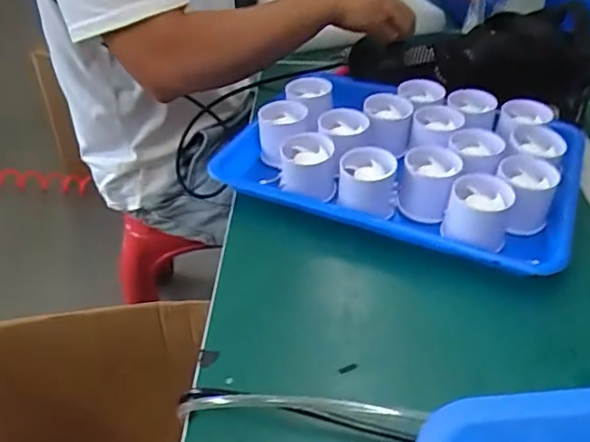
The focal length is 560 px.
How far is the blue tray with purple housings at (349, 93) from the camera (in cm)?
56.8
